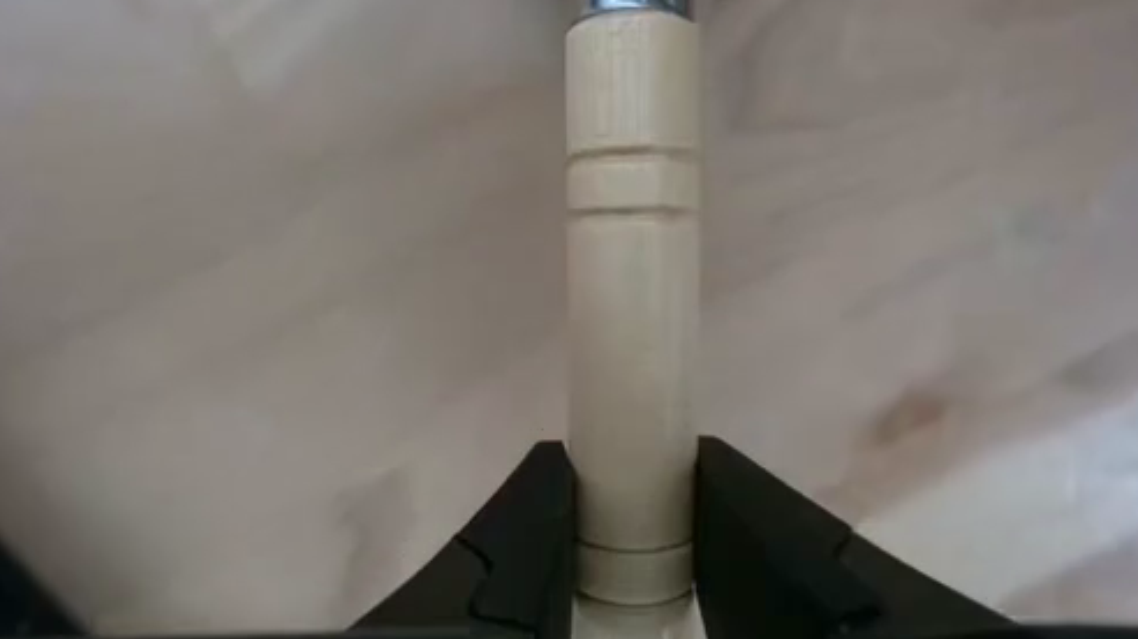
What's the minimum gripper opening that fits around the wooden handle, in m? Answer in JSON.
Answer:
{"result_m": 0.016}
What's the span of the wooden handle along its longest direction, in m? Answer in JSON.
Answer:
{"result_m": 0.071}
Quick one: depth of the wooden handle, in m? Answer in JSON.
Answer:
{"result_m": 0.088}
